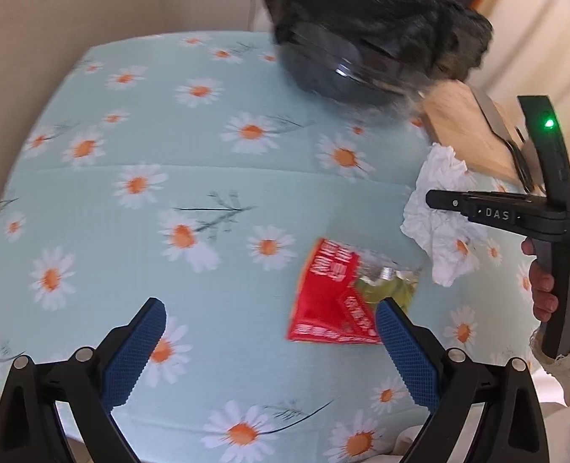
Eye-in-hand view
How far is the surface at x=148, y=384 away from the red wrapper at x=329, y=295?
About 0.166 metres, straight-line.
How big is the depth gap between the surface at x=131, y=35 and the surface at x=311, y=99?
Estimated 0.184 metres.
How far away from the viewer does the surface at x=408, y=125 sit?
0.320 metres or so.
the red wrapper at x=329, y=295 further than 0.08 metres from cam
Yes.
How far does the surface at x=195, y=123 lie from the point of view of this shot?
Maybe 0.260 metres.
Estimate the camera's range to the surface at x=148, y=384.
0.163 metres or so.
